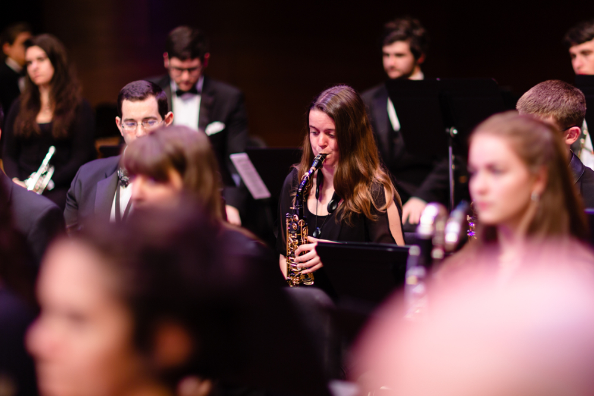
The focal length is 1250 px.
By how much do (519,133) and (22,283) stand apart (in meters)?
1.32

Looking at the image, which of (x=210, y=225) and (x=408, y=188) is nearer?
(x=210, y=225)

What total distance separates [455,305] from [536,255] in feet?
0.69

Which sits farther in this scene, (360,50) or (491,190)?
(360,50)

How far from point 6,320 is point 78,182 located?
7.71 feet

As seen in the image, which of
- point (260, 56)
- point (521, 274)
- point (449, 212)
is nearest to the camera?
point (521, 274)

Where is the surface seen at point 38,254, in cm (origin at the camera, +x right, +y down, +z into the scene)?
(-80, 17, 389)

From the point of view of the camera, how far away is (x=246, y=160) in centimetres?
722

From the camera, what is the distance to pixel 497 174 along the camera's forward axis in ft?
9.29

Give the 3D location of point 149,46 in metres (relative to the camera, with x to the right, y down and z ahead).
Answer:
(-1.42, -1.46, 12.02)

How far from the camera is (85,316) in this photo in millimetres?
2248

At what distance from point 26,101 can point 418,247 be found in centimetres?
499

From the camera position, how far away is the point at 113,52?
12.1m

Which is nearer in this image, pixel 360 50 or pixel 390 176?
pixel 390 176

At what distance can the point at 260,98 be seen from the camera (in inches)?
493

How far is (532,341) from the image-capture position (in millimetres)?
2451

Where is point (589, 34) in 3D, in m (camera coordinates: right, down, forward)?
(1.70, -0.95, 7.27)

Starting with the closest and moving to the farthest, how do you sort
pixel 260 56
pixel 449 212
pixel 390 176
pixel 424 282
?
pixel 424 282, pixel 390 176, pixel 449 212, pixel 260 56

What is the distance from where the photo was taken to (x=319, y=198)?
562 centimetres

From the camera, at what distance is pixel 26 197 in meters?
4.11

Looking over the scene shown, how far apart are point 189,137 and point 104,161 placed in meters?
2.47

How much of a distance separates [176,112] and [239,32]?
3507 mm

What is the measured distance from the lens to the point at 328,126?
17.7ft
